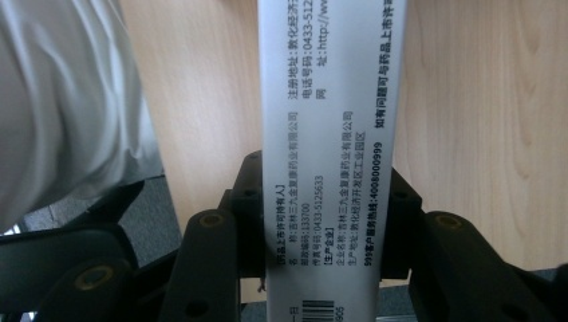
| farther one between the spot at pixel column 34, row 187 and the spot at pixel column 361, row 248 | the spot at pixel column 34, row 187 |
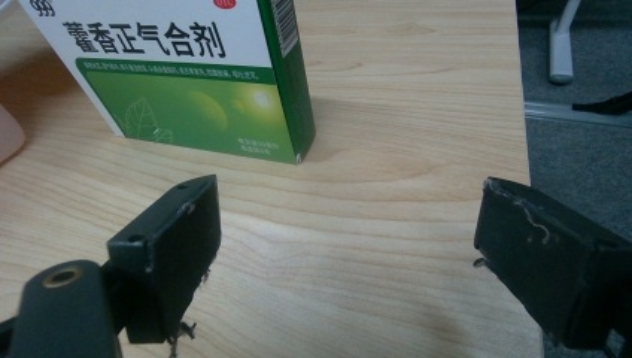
| farther one between the spot at pixel column 531, row 275 and the spot at pixel column 368, row 46 | the spot at pixel column 368, row 46 |
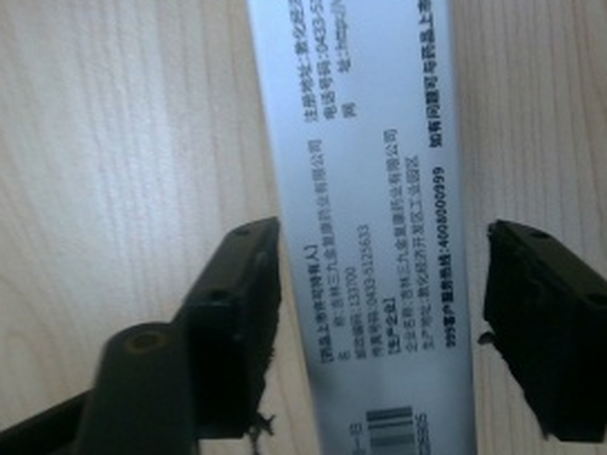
| farther one between the spot at pixel column 402, row 436 and the spot at pixel column 494, row 378 | the spot at pixel column 494, row 378 |
